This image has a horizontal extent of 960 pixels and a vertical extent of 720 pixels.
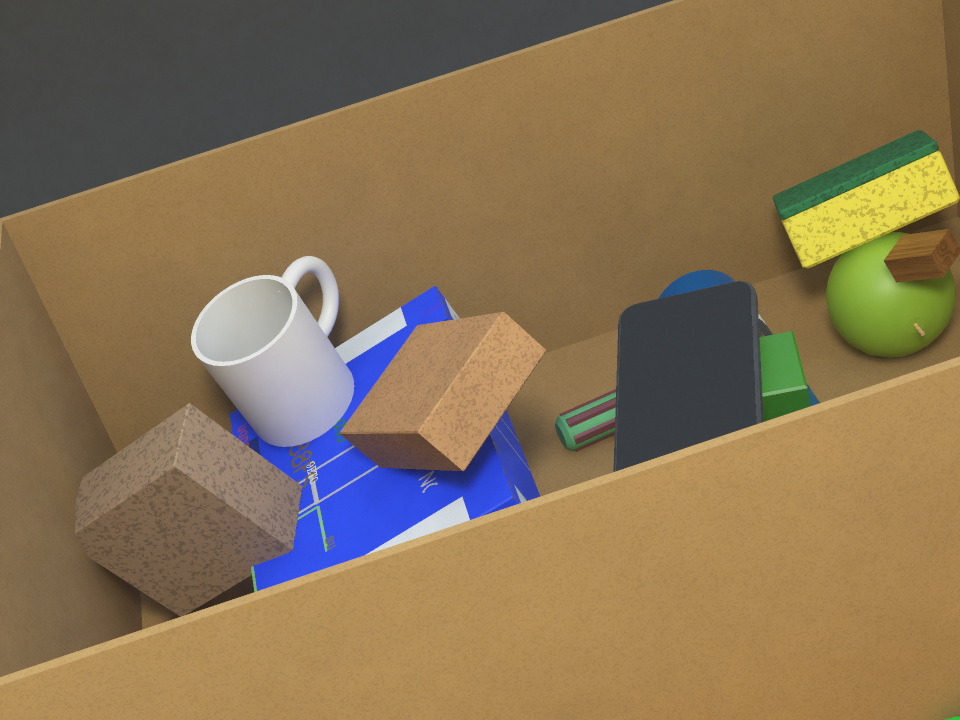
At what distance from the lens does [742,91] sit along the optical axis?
3.260 feet

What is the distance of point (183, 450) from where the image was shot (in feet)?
2.76

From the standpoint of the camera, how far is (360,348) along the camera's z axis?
97.7 centimetres

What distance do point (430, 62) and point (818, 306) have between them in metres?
0.47

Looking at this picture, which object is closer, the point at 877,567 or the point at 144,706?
the point at 144,706

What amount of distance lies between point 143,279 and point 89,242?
0.04 metres

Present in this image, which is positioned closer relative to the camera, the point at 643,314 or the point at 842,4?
the point at 643,314

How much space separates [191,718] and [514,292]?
46.0cm

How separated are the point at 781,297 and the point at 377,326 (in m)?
0.28

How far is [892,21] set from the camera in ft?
3.24

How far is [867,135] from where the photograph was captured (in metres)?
1.03

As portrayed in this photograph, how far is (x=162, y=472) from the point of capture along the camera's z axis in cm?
83.3

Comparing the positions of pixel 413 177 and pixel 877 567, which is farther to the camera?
pixel 413 177

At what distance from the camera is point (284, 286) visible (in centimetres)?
91.4

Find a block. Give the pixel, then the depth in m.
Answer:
(922,255), 0.898 m

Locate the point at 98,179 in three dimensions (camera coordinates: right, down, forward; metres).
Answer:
(-0.346, -0.164, 1.428)

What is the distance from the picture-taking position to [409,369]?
0.85 m

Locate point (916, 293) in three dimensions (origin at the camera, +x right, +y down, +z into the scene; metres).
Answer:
(0.258, -0.039, 0.932)
